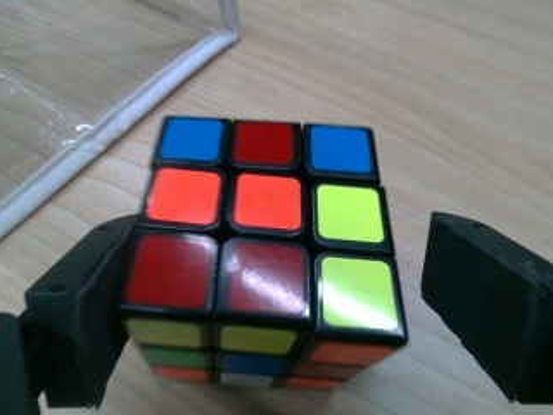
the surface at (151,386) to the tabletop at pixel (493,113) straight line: 8.1 inches
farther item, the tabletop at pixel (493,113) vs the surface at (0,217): the tabletop at pixel (493,113)
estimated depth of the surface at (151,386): 4.4 inches
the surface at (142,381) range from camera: 4.4 inches
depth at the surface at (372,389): 4.7 inches
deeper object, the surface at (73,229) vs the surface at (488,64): the surface at (488,64)
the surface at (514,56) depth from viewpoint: 9.3 inches
